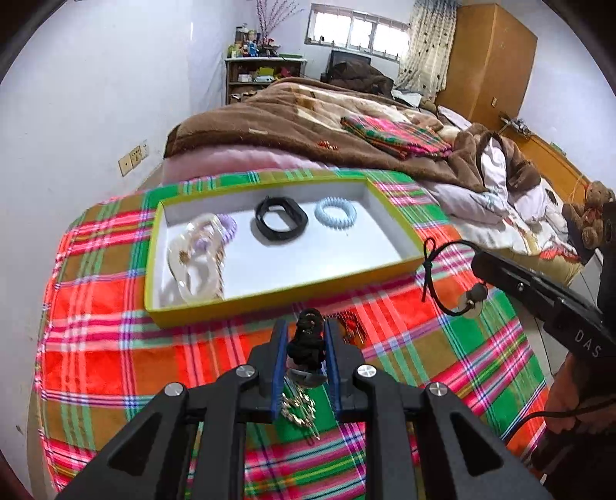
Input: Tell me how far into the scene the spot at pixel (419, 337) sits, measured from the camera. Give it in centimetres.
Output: roughly 20.2 cm
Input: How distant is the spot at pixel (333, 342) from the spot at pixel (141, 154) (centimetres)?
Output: roughly 135.8 cm
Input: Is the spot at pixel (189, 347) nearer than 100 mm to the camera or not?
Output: no
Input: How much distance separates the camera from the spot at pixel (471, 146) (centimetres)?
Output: roughly 66.9 cm
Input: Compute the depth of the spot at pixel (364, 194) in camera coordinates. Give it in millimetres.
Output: roughly 328 mm
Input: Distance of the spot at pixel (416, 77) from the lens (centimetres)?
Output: roughly 171.3 cm
